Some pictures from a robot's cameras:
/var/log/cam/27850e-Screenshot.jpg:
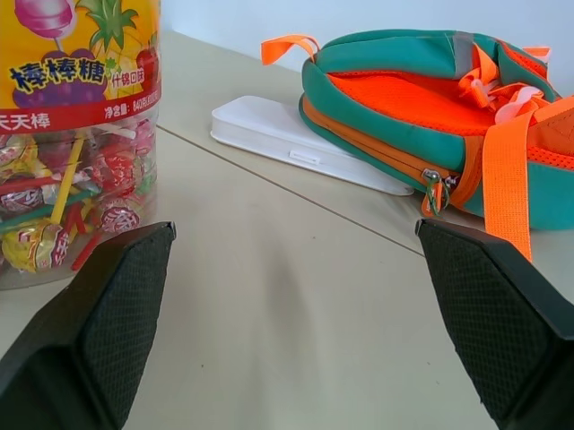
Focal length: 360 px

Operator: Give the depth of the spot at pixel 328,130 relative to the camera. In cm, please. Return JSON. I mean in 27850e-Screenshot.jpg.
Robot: {"estimate_cm": 28.5}
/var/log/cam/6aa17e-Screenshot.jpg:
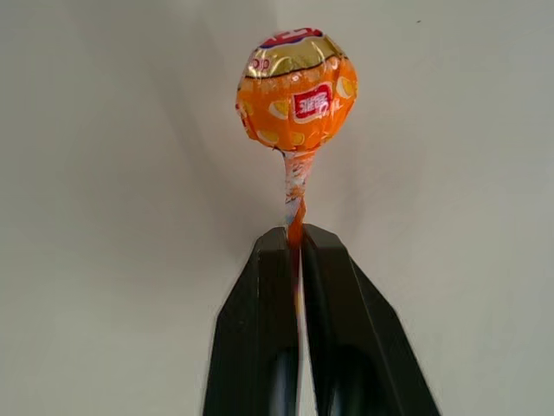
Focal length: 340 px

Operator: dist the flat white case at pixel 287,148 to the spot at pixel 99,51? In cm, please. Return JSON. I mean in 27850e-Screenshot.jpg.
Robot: {"estimate_cm": 18.5}
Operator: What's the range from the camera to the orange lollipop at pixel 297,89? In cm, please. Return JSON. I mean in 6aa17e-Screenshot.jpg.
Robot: {"estimate_cm": 8.0}
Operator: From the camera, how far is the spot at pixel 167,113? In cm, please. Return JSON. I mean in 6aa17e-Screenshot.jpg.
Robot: {"estimate_cm": 10.2}
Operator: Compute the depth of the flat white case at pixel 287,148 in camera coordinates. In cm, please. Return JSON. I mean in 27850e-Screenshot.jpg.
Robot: {"estimate_cm": 29.6}
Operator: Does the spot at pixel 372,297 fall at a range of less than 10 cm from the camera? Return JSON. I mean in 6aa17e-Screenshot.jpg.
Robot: {"estimate": true}
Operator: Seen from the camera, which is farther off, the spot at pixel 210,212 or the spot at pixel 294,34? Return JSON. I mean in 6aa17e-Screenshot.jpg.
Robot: {"estimate": "spot at pixel 210,212"}
